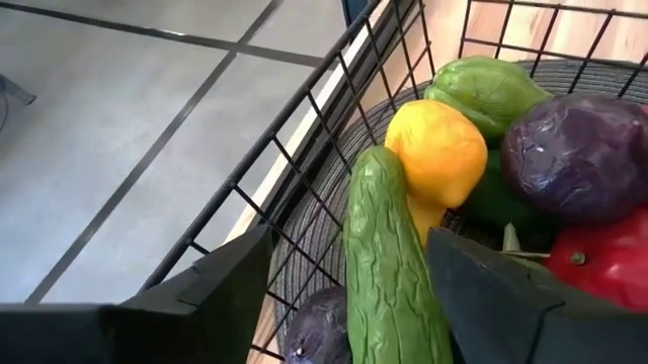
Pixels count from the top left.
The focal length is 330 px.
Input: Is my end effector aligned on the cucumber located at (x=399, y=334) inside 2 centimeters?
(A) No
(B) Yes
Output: (A)
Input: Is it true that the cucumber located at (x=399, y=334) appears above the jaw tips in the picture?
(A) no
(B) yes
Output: (A)
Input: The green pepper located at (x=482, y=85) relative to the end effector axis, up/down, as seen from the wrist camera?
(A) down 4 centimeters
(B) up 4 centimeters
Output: (B)
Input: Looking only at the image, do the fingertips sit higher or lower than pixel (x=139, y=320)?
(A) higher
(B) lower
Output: (A)
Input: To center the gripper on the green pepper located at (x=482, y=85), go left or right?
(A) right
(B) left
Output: (A)
